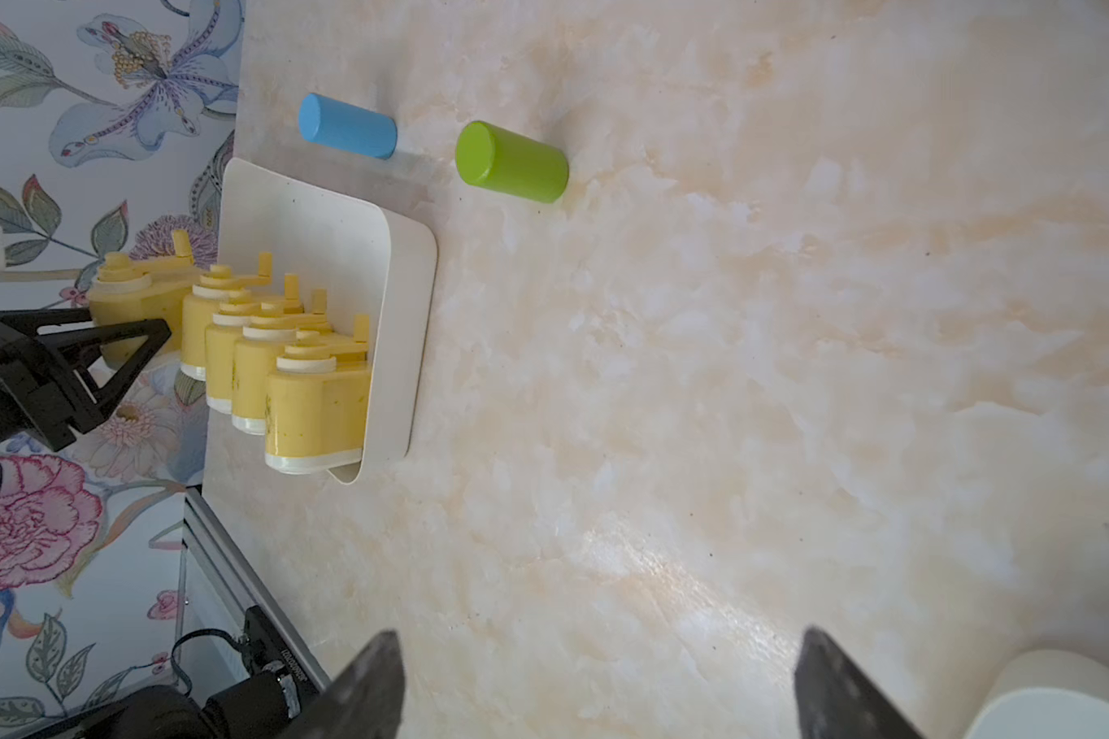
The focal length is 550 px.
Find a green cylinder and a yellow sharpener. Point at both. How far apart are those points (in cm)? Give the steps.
Green cylinder: at (511, 164), depth ≈ 27.4 cm
Yellow sharpener: at (218, 283), depth ≈ 42.8 cm
Offset in the image plane ≈ 25.7 cm
Depth offset = 42.8 − 27.4 = 15.4 cm
Total distance = √(offset in the image plane² + depth offset²) = √(25.7² + 15.4²) = 30.0 cm
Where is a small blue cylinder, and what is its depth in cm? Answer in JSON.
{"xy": [348, 127], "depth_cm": 37.2}
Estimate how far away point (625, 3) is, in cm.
28.1
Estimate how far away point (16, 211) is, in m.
0.500
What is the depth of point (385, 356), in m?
0.363
